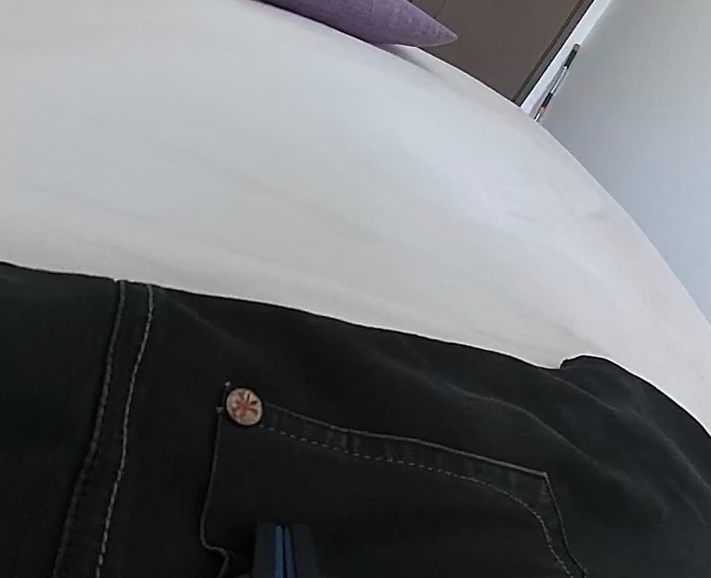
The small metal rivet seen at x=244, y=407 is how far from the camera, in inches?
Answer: about 4.7 in
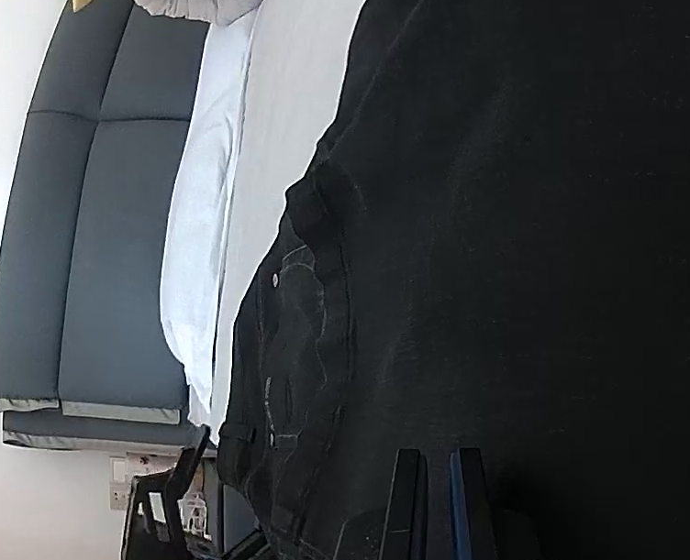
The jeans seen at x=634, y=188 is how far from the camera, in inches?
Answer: about 4.1 in
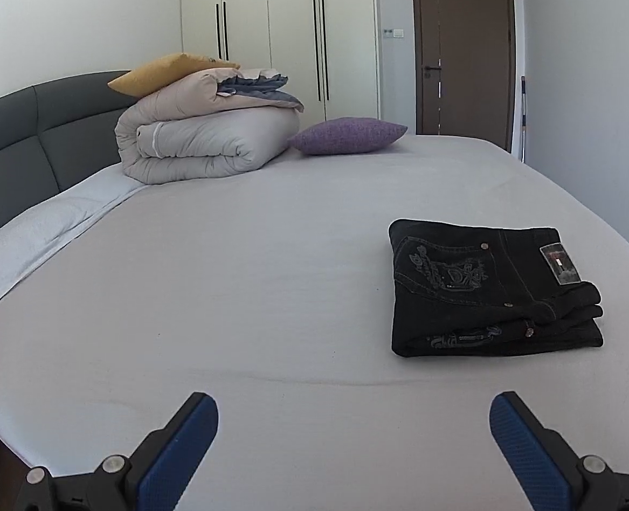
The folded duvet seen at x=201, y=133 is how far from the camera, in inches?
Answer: about 39.4 in
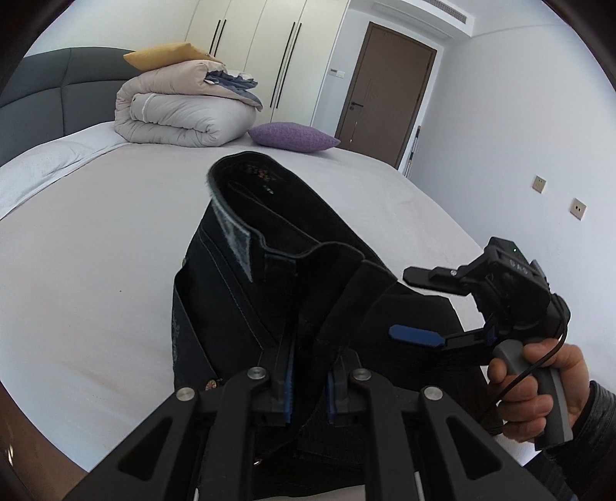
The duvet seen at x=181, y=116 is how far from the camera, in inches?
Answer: about 28.5 in
